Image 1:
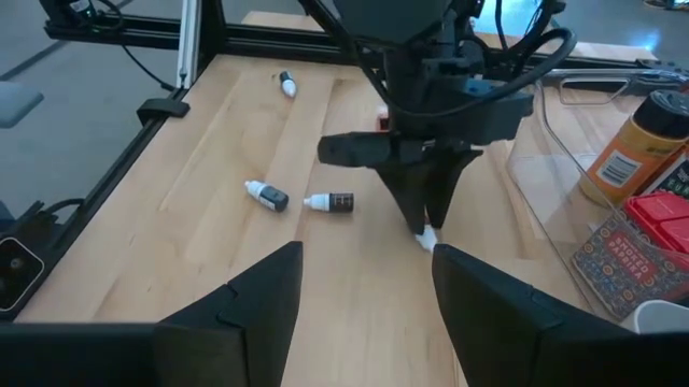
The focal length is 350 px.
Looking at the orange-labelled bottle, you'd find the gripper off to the left in this shot.
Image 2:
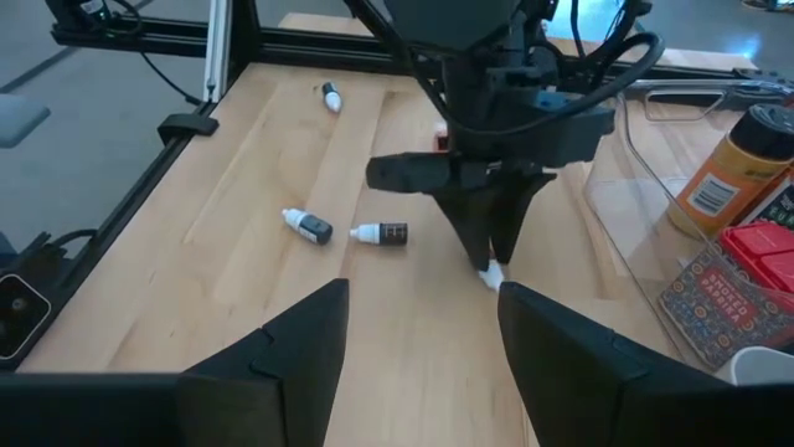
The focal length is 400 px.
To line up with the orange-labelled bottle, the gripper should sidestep right.
